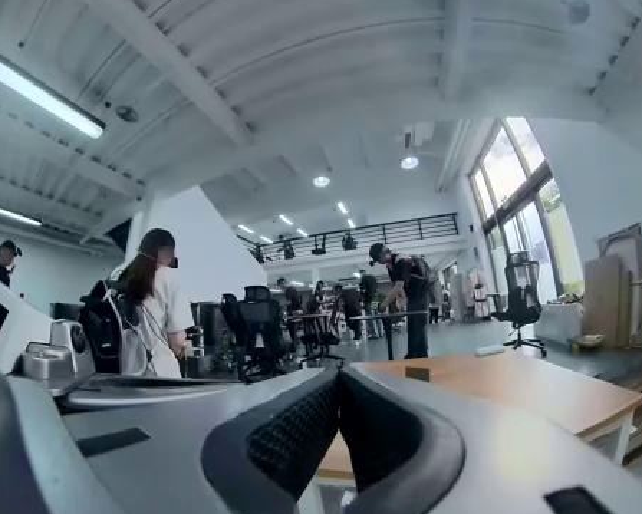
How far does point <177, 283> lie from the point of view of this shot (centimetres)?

It's 95.1 centimetres away.

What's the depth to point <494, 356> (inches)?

Maybe 36.6 inches.

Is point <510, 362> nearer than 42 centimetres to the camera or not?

No.

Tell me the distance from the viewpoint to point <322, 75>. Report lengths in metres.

Close to 1.486 metres.

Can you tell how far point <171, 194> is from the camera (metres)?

Roughly 2.492 metres from the viewpoint.

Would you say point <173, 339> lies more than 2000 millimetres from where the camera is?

No.

